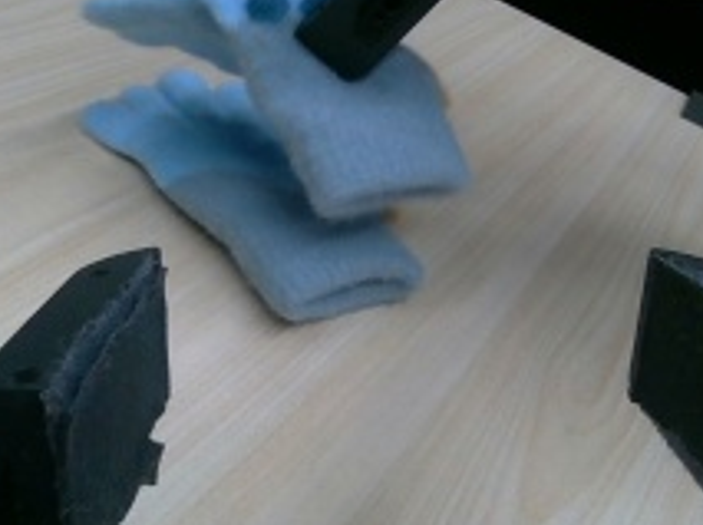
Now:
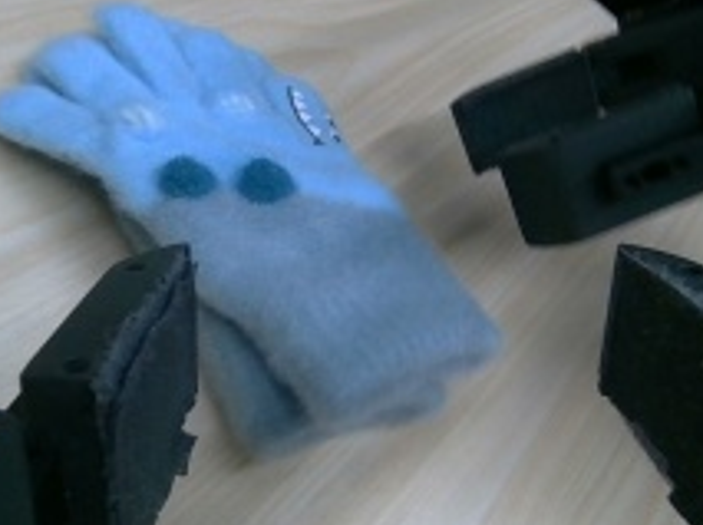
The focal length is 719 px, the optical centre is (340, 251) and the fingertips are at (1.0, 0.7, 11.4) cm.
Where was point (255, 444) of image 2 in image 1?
[285, 308]
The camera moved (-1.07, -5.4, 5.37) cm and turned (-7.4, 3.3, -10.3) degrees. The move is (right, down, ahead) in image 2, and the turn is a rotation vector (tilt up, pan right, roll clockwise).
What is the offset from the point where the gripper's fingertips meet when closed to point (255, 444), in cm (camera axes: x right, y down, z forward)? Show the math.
Match in image 1: (285, 308)
Lens distortion: small
Without the rotation = (285, 308) rotated by (7.4, -3.3, 10.3) degrees = (242, 201)
Shift in y = 201 − 444 = -243 px
Pixels from centre = 201 − 251 = -50 px
Depth = (focal length × move down − pixels from centre × move ahead) / shift = (719 × (-5.4) − (-50) × 5.37) / (-243) = (-3882.6 − (-268.5)) / (-243) = -3614.1 / (-243) = 14.9 cm
Right of the camera = (x − centre x) × depth / focal length = (255 − 340) × 14.9 / 719 = -1.8 cm
Down from the camera = (y − centre y) × depth / focal length = (444 − 251) × 14.9 / 719 = 4.0 cm
Offset = (right, down, depth) − fingertips = (-1.8, 4.0, 14.9) − (1.0, 0.7, 11.4) = (-2.8, 3.3, 3.5) cm
Would closing now pinch that exact spot? no
